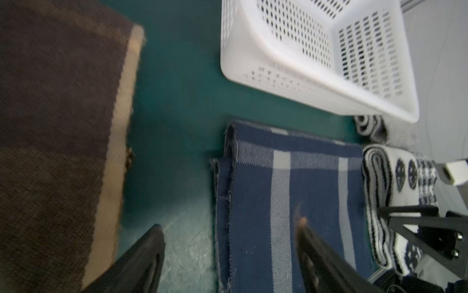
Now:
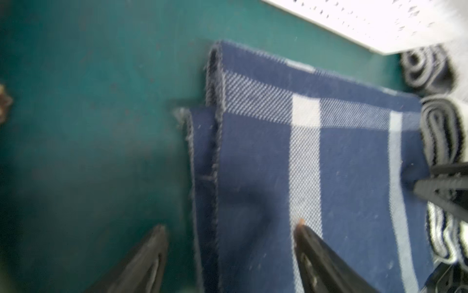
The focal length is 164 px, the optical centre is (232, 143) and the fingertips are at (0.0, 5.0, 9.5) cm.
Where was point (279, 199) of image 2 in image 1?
[264, 213]
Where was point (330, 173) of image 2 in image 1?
[296, 198]
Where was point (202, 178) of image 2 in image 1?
[222, 198]
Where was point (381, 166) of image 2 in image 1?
[332, 194]
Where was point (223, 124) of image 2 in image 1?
[236, 169]
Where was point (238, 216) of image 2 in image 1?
[241, 222]
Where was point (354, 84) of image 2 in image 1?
[314, 140]
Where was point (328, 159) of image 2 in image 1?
[295, 189]
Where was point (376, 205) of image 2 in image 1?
[328, 221]
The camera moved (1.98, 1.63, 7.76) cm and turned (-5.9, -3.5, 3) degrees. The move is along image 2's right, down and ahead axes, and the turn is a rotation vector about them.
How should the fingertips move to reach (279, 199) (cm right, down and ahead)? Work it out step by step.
Match in image 1: (264, 213)
Lens distortion: small
Without the rotation = (264, 213) rotated by (5.9, 3.5, -3) degrees = (276, 193)
Shift in y = 193 - 199 = -6 px, too small to triangulate
Depth by eye: about 11.1 cm
Right of the camera: about 3.2 cm
Down from the camera: about 3.6 cm
Offset = (right, down, depth) - fingertips = (3.2, 3.6, 11.1) - (0.0, 5.0, 9.5) = (3.2, -1.4, 1.6) cm
Between the fingers? no
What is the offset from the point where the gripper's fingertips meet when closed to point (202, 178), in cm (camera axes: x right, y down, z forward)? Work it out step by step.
Match in image 1: (222, 198)
Lens distortion: small
Without the rotation = (222, 198) rotated by (5.9, 3.5, -3) degrees = (235, 180)
Shift in x = 235 - 202 = 33 px
Pixels from centre = 235 - 232 = 3 px
Depth = (focal length * move right - pixels from centre * move ahead) / shift = (164 * 1.98 - 3 * 7.76) / 33 = (324.72 - 23.28) / 33 = 301.44 / 33 = 9.1 cm
Right of the camera: about -1.7 cm
Down from the camera: about 1.8 cm
Offset = (right, down, depth) - fingertips = (-1.7, 1.8, 9.1) - (0.0, 5.0, 9.5) = (-1.7, -3.2, -0.4) cm
Between the fingers? no
